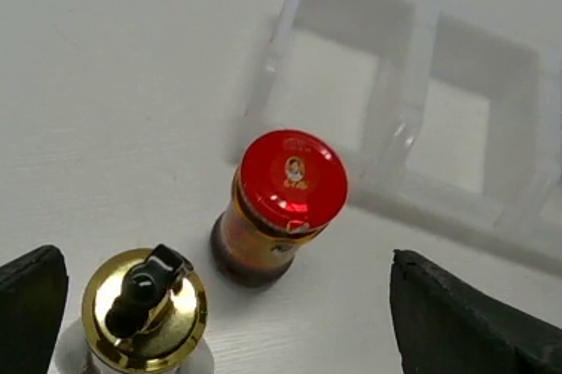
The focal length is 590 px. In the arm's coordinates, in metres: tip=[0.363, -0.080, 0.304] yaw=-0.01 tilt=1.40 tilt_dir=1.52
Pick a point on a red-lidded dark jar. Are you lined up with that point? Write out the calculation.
Red-lidded dark jar: pixel (289, 189)
Spot straight below the gripper: (207, 292)
Error right in the picture ≈ 0.066 m
Error up in the picture ≈ 0.112 m
Picture right, in the arm's axes = (cos(yaw), sin(yaw)) = (cos(-0.01), sin(-0.01)) = (1.000, -0.010)
Picture up, in the arm's axes = (-sin(yaw), cos(yaw)) = (0.010, 1.000)
Move = error right * picture right + error up * picture up = 0.066 * (1.000, -0.010) + 0.112 * (0.010, 1.000) = (0.067, 0.111) m
New position = tip + move = (0.363, -0.080) + (0.067, 0.111) = (0.430, 0.031) m
Distance to move = sqrt(0.067^2 + 0.111^2) = 0.130 m
Lined up (within 0.02 m)? 0.130 >= 0.02, so no
